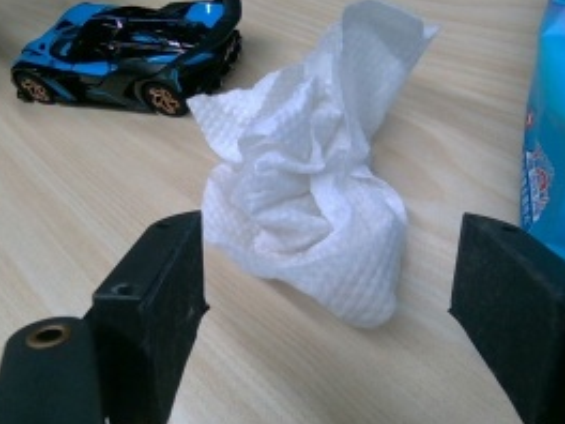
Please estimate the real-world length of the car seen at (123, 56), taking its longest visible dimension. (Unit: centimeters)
12.9

